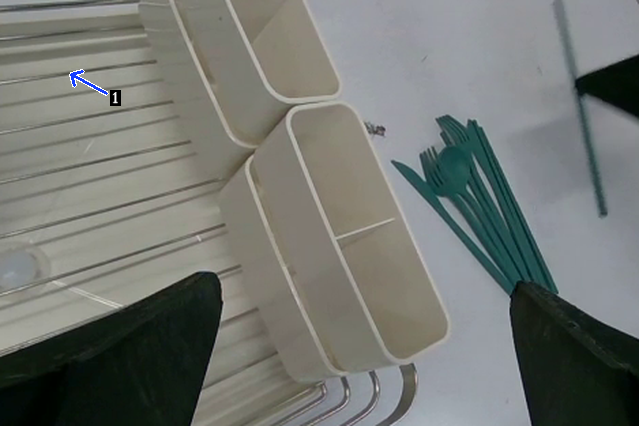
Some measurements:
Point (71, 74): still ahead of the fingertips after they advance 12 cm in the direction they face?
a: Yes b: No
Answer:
a
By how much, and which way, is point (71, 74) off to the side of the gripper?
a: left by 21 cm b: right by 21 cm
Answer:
a
